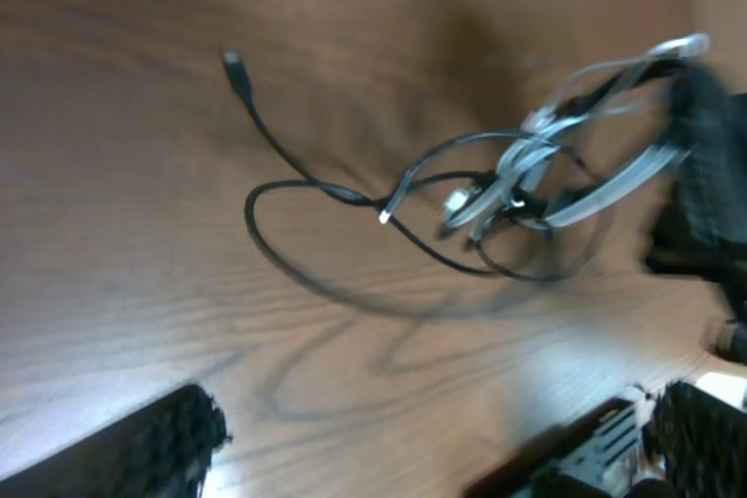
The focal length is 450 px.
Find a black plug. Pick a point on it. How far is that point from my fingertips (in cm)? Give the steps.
Where the fingertips would meet: at (431, 408), depth ≈ 9.5 cm
Black plug: at (234, 67), depth ≈ 30.1 cm
Ahead = object depth - fingertip depth = 30.1 - 9.5 = 20.6 cm
Right of the fingertips ≈ -13.5 cm
Down from the fingertips ≈ -15.7 cm
Distance = √(ahead² + right² + down²) = √(20.6² + (-13.5)² + (-15.7)²) = 29.2 cm
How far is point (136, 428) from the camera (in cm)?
7.1
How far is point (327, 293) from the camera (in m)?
0.344
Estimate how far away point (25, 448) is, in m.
0.236
